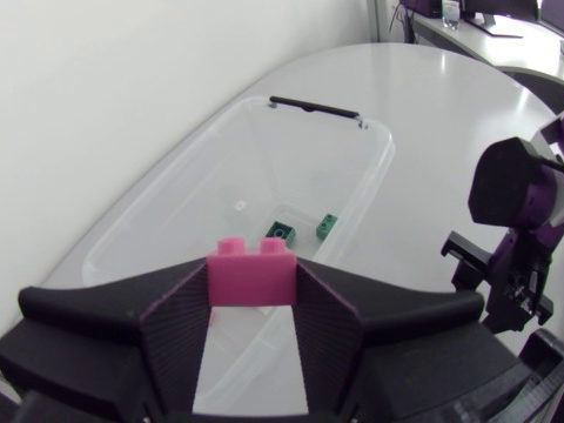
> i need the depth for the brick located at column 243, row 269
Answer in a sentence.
The distance between the lens and the brick located at column 243, row 269 is 8.9 cm.
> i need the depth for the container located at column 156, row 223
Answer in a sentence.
The distance between the lens and the container located at column 156, row 223 is 25.6 cm.
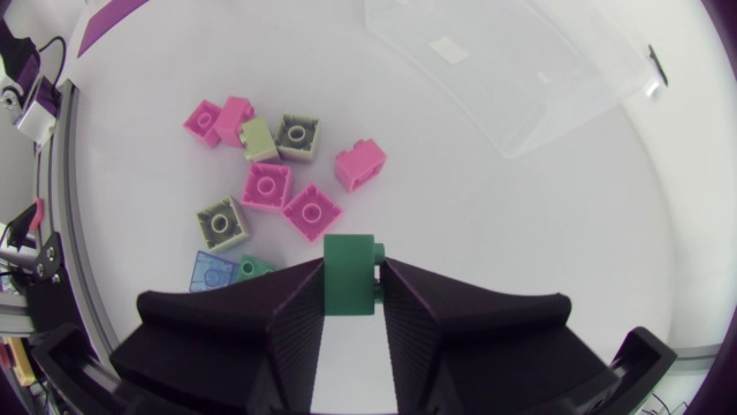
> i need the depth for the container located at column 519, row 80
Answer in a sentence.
The distance between the lens and the container located at column 519, row 80 is 27.2 cm.
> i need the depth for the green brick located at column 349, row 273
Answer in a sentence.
The distance between the lens and the green brick located at column 349, row 273 is 9.1 cm.
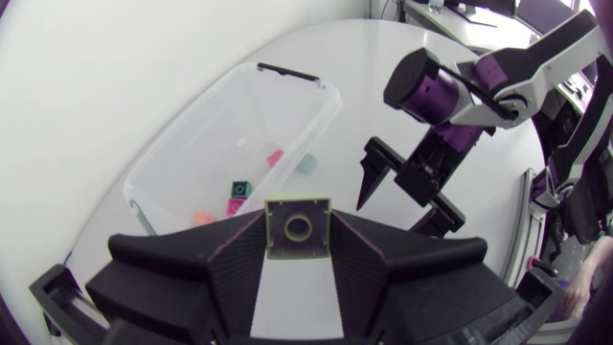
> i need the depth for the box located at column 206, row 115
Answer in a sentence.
The distance between the lens and the box located at column 206, row 115 is 31.1 cm.
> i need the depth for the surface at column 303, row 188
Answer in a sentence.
The distance between the lens and the surface at column 303, row 188 is 38.5 cm.
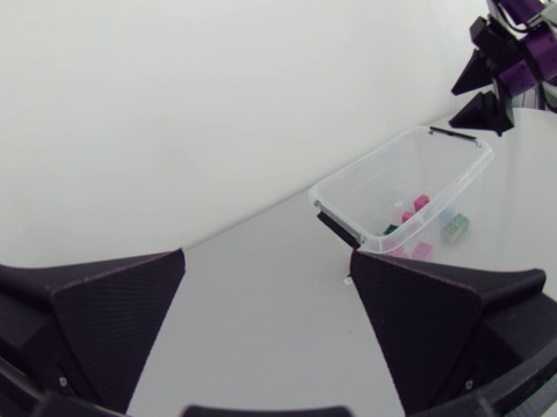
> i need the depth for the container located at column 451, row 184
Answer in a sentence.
The distance between the lens and the container located at column 451, row 184 is 29.2 cm.
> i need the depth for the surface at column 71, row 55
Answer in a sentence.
The distance between the lens and the surface at column 71, row 55 is 42.5 cm.
